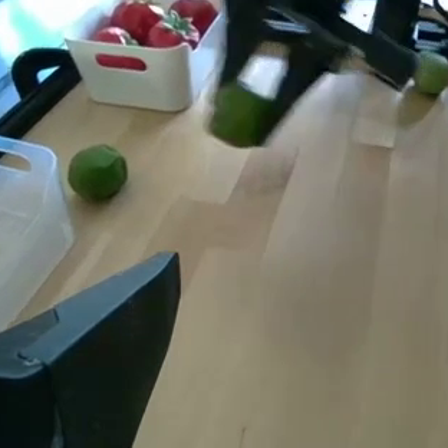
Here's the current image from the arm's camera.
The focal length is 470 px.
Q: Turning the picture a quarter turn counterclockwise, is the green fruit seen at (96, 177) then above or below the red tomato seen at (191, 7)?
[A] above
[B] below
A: [B]
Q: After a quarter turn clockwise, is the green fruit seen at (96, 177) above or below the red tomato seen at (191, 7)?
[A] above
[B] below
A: [A]
